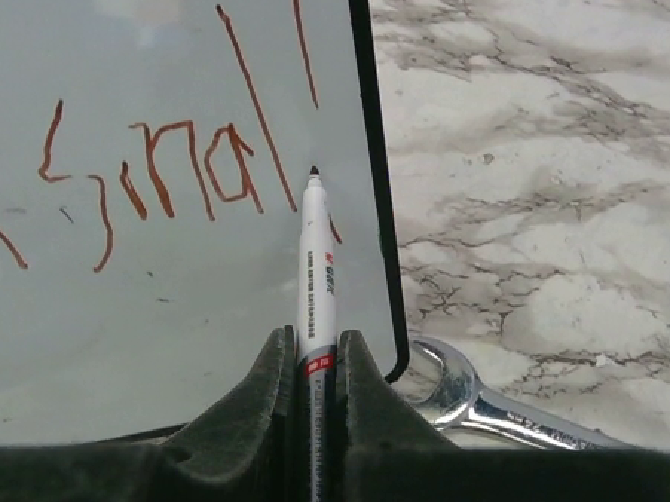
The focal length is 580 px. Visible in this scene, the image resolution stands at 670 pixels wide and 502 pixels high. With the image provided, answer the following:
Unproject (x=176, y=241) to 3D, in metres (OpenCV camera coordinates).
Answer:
(-0.056, -0.003, 0.207)

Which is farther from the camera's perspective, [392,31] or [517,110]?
[392,31]

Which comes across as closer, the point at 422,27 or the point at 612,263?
the point at 612,263

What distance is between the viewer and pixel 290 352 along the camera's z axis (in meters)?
0.126

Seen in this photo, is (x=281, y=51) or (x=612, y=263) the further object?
(x=612, y=263)

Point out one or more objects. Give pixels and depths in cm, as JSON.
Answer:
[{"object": "white marker", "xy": [315, 279], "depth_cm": 15.1}, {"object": "silver wrench", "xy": [581, 434], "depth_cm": 27.1}]

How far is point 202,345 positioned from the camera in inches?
9.50

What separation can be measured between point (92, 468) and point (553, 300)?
0.986 feet

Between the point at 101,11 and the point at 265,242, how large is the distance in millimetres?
90

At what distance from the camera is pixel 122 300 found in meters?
0.220

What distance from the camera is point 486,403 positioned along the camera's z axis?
28.0cm

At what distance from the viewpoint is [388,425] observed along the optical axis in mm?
85

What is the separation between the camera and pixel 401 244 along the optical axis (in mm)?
329

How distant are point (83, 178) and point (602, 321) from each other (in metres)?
0.252

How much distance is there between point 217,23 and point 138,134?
4.3cm

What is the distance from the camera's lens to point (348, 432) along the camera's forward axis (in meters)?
0.082

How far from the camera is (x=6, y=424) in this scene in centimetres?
25.5

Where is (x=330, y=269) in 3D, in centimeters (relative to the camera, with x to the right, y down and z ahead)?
(-0.1, 0.5, 15.7)
